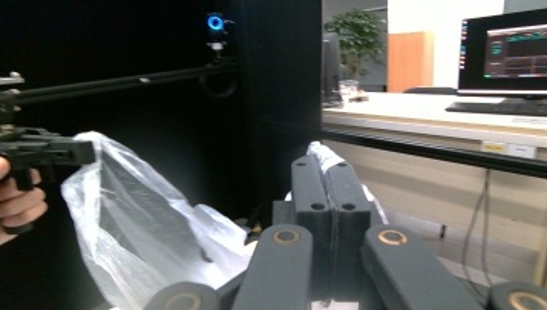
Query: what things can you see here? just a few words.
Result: grippers, clear plastic bag, hand, desk, monitor, keyboard, plant
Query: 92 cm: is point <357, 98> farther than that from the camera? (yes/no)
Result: Yes.
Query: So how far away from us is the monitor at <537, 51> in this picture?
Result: 137 cm.
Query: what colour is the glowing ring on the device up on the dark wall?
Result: the glowing ring is blue.
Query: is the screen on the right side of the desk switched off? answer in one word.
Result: no
